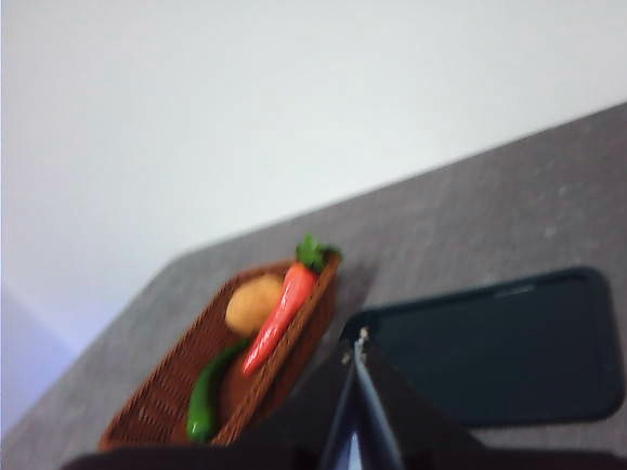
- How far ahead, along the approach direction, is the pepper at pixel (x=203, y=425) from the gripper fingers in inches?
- 11.1 inches
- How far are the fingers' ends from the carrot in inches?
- 17.6 inches
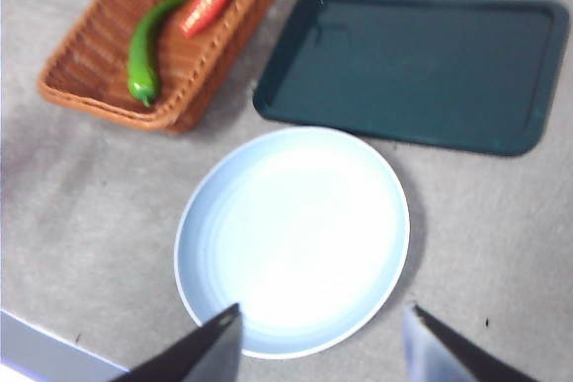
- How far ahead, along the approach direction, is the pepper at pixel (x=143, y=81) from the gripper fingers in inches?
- 14.3 inches
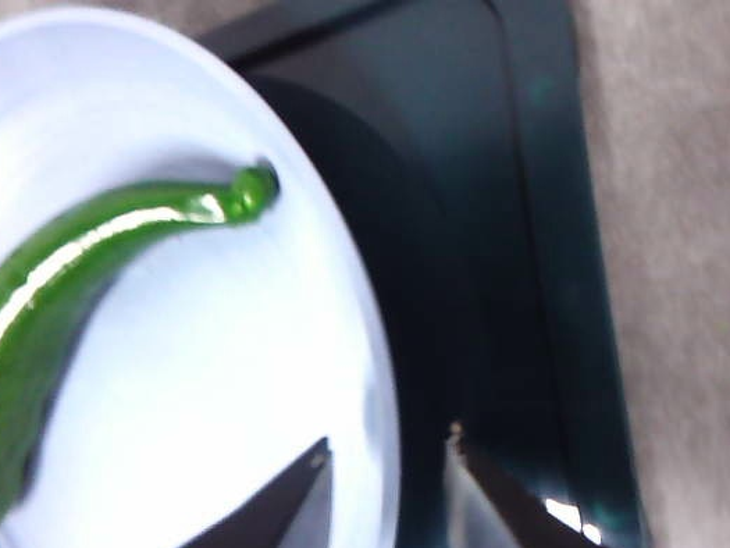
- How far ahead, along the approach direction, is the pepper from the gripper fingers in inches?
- 2.0 inches
